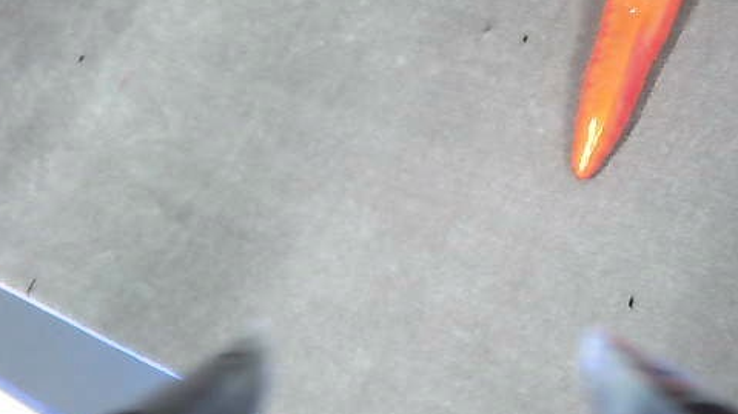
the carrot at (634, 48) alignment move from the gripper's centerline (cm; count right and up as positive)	[10.4, 2.2]
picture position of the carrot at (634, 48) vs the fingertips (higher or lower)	higher
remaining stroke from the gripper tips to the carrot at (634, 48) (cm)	24.6
